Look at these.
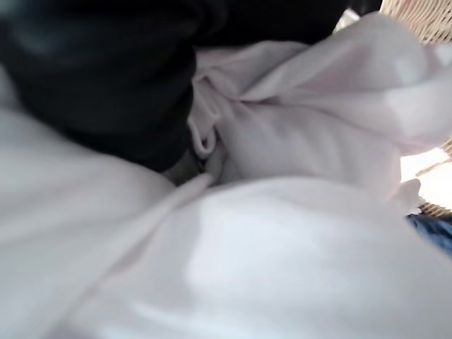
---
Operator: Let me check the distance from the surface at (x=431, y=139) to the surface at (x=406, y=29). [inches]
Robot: 2.3
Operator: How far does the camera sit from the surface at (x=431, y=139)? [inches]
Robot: 4.7
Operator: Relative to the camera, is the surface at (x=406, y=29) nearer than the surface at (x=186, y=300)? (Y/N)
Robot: N
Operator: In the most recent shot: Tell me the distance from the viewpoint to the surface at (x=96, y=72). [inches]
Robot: 2.3
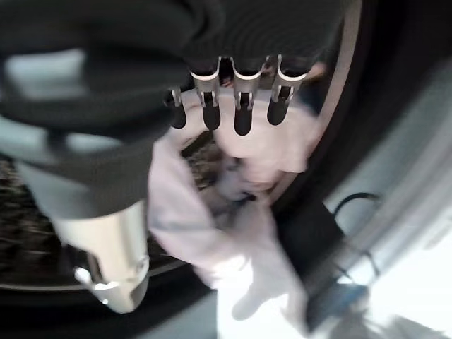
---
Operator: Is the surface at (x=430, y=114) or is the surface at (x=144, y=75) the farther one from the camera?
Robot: surface at (x=430, y=114)
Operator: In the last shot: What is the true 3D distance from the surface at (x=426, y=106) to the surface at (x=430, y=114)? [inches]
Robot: 0.4
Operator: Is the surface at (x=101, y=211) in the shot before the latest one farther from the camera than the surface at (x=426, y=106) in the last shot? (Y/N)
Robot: N
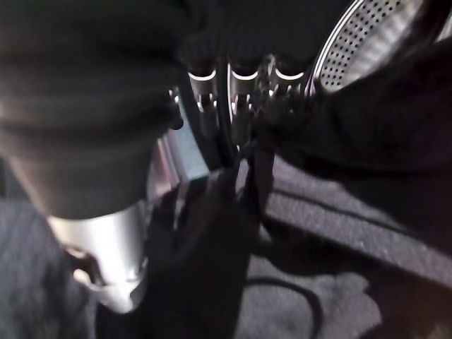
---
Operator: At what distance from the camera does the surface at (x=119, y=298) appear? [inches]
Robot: 3.4
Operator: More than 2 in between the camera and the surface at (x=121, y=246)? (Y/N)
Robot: Y
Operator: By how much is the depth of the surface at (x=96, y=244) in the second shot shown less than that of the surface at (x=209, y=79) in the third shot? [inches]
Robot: 1.8
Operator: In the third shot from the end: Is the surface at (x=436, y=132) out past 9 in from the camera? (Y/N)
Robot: N
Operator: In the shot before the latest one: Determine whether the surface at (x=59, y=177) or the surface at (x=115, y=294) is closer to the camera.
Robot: surface at (x=59, y=177)
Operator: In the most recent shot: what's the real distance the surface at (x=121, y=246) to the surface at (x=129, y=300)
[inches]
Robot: 1.1
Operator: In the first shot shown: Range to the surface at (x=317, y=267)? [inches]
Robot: 3.0
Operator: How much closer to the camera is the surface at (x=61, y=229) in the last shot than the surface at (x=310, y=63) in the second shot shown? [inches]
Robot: 1.0
